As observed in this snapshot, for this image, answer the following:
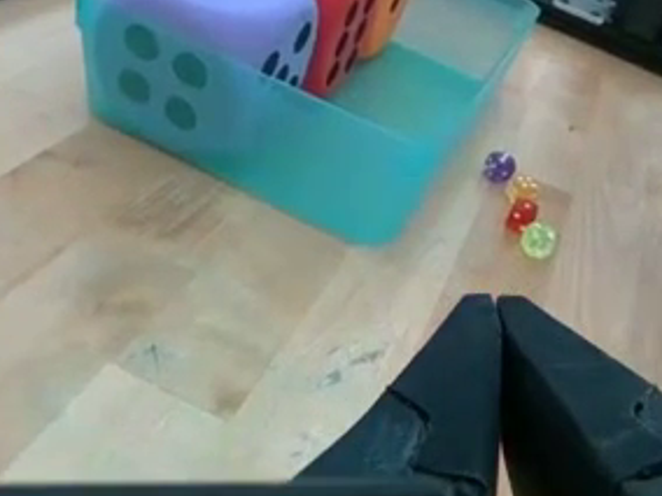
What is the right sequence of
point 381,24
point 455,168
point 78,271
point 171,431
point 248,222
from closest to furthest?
point 171,431 → point 78,271 → point 248,222 → point 455,168 → point 381,24

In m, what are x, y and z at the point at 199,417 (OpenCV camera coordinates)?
(-0.043, 0.056, 0.264)

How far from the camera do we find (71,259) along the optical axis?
30.5cm

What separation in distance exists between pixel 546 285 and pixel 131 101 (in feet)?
0.709

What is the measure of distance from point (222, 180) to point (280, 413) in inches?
5.23

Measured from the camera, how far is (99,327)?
11.17 inches

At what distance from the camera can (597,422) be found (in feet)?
0.220

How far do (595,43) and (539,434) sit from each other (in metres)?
0.647

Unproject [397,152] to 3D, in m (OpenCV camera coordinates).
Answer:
(0.028, -0.040, 0.311)

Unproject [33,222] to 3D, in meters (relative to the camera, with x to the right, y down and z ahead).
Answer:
(-0.117, -0.011, 0.316)

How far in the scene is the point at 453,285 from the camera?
351mm

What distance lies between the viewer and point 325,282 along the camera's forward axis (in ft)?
1.079

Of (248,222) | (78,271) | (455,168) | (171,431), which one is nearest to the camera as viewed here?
(171,431)

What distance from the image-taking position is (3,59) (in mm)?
397

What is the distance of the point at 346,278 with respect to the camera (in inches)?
13.19

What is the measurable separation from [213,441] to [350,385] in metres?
0.057

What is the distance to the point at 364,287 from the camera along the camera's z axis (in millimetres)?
334

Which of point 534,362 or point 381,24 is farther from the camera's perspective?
point 381,24

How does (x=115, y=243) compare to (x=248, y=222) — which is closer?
(x=115, y=243)

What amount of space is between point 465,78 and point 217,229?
257mm

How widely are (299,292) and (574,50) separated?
1.399 feet

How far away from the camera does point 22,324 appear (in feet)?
0.910

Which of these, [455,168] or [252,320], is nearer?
[252,320]
